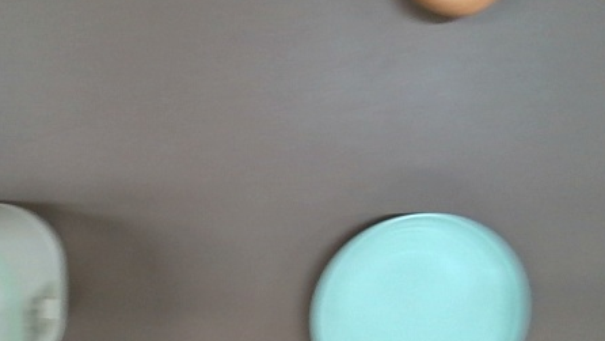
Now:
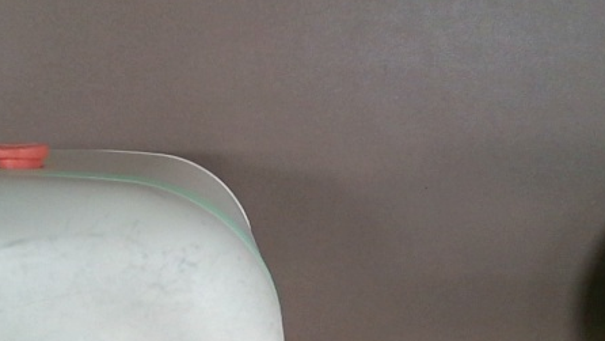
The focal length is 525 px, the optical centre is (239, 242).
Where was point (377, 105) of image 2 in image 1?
[151, 173]
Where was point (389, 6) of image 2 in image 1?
[155, 111]
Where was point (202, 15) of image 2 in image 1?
[36, 115]
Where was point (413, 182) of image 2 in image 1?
[179, 224]
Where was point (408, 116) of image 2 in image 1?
[173, 181]
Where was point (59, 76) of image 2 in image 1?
out of view
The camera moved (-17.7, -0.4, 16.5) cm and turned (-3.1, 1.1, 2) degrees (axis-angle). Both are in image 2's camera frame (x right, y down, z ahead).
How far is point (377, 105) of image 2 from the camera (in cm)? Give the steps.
In image 1: (151, 173)
Lens distortion: small
Without the rotation = (151, 173) rotated by (3.1, -1.1, -2) degrees = (137, 147)
Parallax in x = 137 − 377 = -240 px
Pixels from centre = 137 − 239 = -102 px
Depth = (focal length × move right − pixels from centre × move ahead) ÷ parallax = (525 × (-17.7) − (-102) × 16.5) ÷ (-240) = (-9292.5 − (-1683)) ÷ (-240) = -7609.5 ÷ (-240) = 31.7 cm
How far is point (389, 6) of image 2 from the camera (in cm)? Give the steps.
In image 1: (155, 111)
Lens distortion: small
Without the rotation = (155, 111) rotated by (3.1, -1.1, -2) degrees = (138, 83)
Parallax in x = 138 − 389 = -251 px
Pixels from centre = 138 − 239 = -101 px
Depth = (focal length × move right − pixels from centre × move ahead) ÷ parallax = (525 × (-17.7) − (-101) × 16.5) ÷ (-251) = (-9292.5 − (-1666.5)) ÷ (-251) = -7626 ÷ (-251) = 30.4 cm
